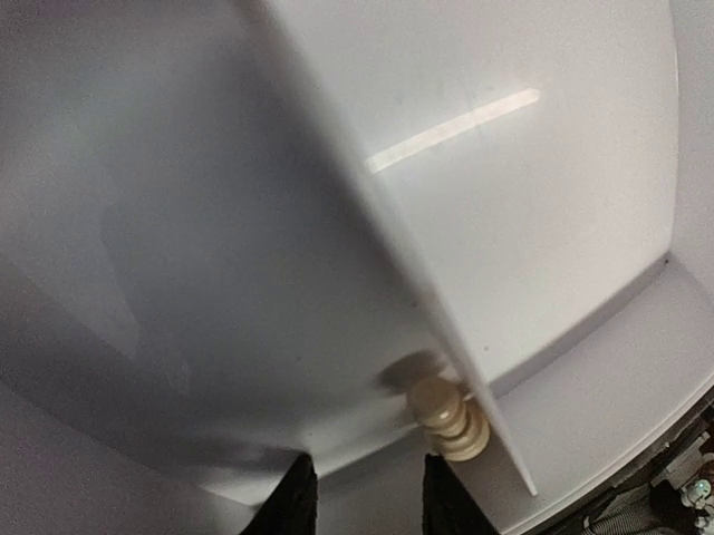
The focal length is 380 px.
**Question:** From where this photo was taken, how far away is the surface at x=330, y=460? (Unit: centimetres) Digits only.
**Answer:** 10.0

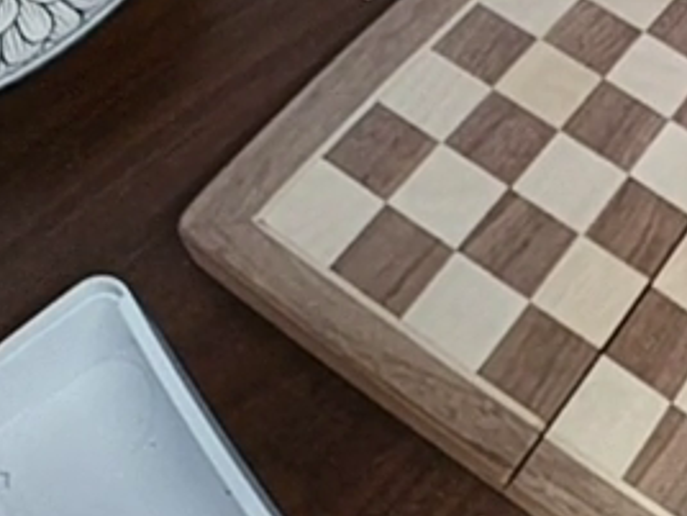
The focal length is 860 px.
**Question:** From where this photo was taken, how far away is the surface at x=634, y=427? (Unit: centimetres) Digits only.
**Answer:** 25.5

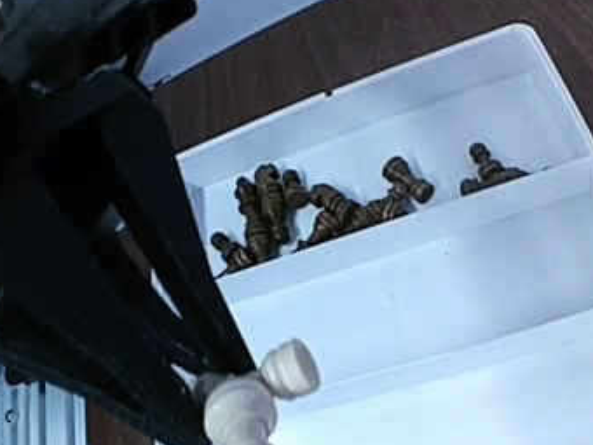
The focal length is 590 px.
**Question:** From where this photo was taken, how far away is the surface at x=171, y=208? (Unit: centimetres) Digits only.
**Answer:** 13.9

